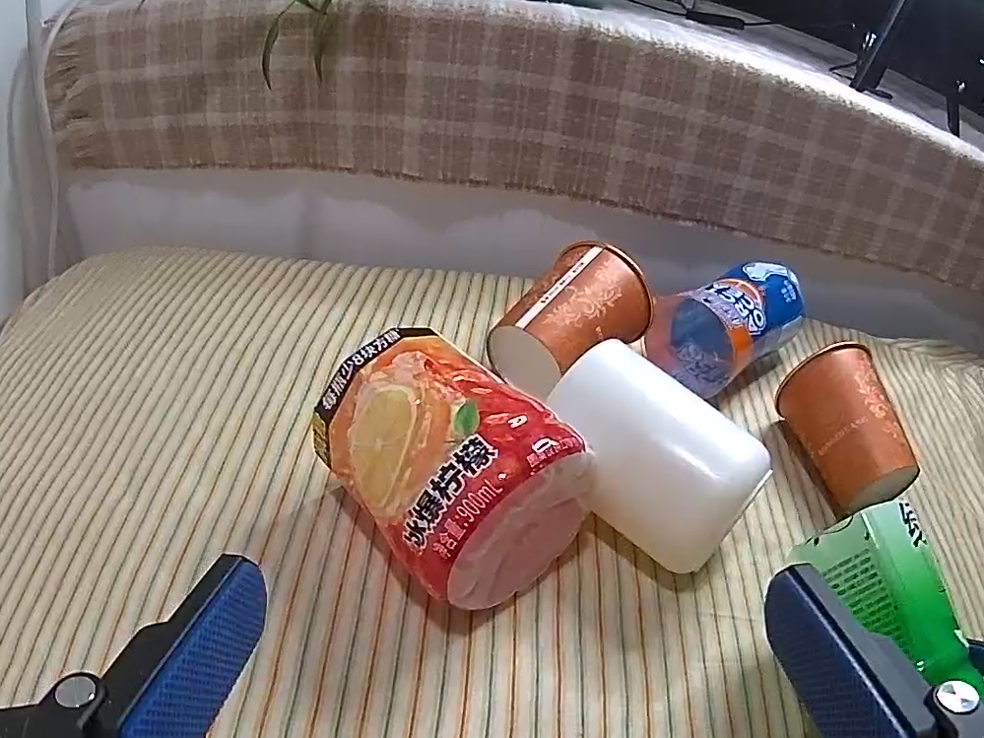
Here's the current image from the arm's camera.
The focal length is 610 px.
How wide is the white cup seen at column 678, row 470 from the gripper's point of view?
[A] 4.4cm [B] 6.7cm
[B] 6.7cm
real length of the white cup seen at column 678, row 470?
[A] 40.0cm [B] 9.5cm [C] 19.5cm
[B] 9.5cm
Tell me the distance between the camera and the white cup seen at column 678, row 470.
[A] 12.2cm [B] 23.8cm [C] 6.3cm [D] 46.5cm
[B] 23.8cm
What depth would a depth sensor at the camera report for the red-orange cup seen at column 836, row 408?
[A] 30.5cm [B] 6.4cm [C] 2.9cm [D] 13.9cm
[A] 30.5cm
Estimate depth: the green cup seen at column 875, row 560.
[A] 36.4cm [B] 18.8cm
[B] 18.8cm
